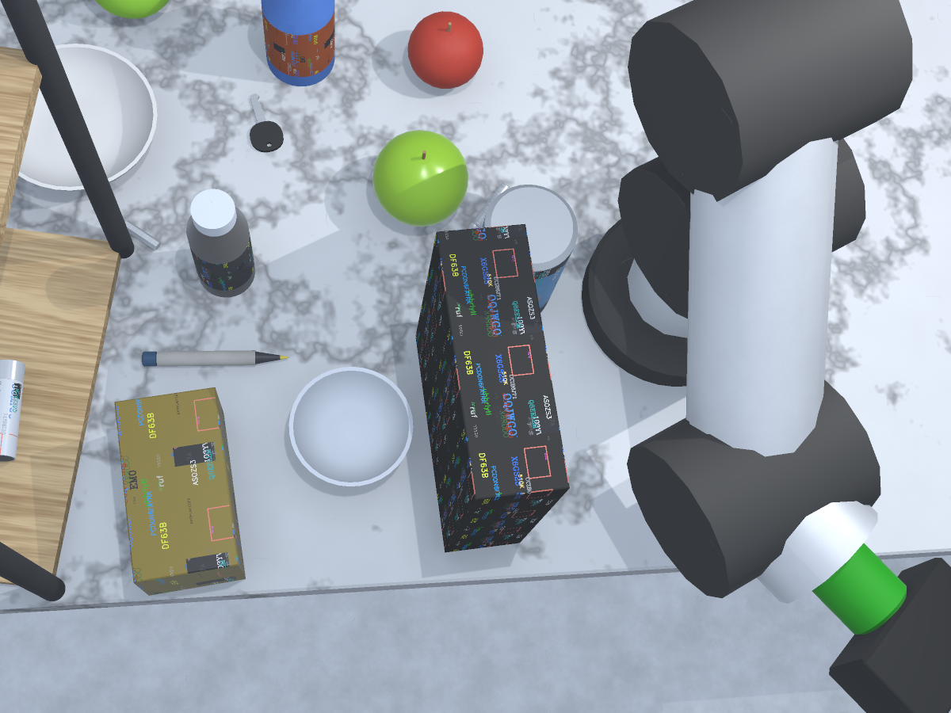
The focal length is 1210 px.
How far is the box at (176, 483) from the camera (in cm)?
83.1
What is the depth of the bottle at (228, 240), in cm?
84.7
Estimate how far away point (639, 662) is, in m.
1.806
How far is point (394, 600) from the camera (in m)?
1.794
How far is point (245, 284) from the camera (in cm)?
92.2
